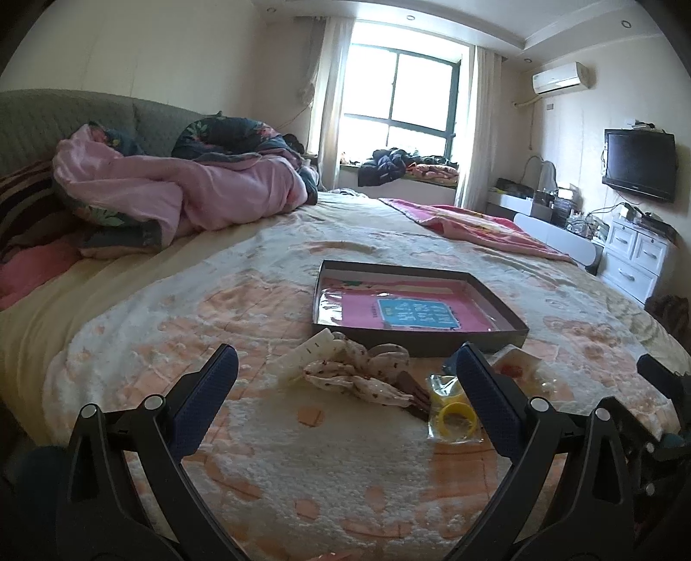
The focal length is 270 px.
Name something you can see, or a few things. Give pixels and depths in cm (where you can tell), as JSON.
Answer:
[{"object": "bagged yellow ring", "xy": [455, 416]}, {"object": "shallow dark box", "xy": [435, 334], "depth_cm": 29.3}, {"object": "bed cover", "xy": [302, 474], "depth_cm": 15.4}, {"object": "dotted cloth scrunchie", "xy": [359, 370], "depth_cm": 24.4}, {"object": "TV", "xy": [638, 164]}, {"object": "pink blanket", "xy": [475, 224]}]

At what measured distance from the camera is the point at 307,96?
2397 millimetres

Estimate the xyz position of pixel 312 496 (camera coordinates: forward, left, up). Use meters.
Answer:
(0.139, 0.022, -0.156)

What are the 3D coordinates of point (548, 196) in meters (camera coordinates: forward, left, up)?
(2.023, -2.055, 0.795)

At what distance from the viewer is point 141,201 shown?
0.49 metres

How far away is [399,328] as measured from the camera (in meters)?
0.36

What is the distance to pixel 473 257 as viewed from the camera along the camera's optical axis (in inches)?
29.31

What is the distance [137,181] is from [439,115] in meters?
3.71

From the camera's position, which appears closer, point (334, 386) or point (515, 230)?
point (334, 386)

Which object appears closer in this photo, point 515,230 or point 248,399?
point 248,399

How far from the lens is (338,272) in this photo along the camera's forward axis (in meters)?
0.50

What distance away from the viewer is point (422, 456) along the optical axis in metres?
0.17

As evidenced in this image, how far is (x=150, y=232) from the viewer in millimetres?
516

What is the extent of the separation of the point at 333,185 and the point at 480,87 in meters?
2.14

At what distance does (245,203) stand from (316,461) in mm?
757

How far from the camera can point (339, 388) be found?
215 mm

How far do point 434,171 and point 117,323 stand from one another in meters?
3.15

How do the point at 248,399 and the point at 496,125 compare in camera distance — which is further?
the point at 496,125
